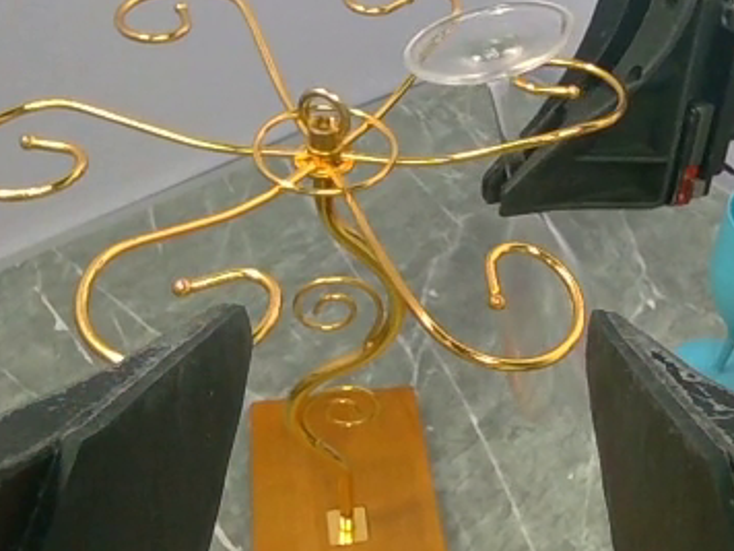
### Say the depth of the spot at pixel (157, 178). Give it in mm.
Roughly 808 mm.

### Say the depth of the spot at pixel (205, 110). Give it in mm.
Roughly 799 mm.

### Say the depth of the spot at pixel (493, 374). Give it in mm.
Roughly 645 mm.

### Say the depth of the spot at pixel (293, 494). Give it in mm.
Roughly 548 mm.

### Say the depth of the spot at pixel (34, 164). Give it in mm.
Roughly 724 mm.

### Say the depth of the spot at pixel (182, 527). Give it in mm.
Roughly 120 mm.

